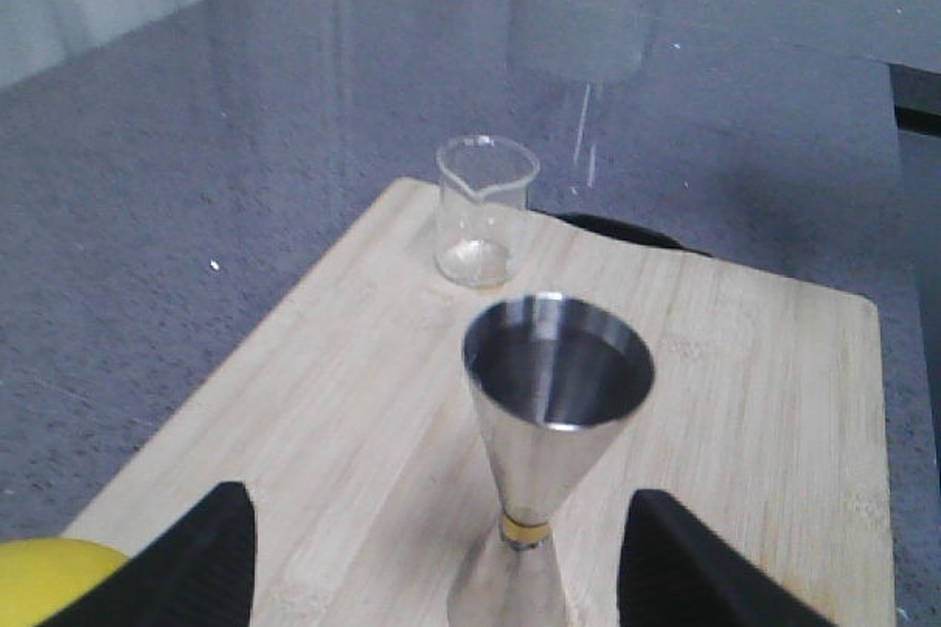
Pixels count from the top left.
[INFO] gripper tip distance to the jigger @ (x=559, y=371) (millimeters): 101
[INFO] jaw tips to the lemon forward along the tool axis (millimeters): 58
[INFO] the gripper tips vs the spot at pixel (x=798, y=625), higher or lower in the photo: higher
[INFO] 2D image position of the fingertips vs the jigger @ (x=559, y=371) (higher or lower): lower
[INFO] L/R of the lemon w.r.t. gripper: left
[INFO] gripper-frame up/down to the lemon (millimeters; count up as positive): -55
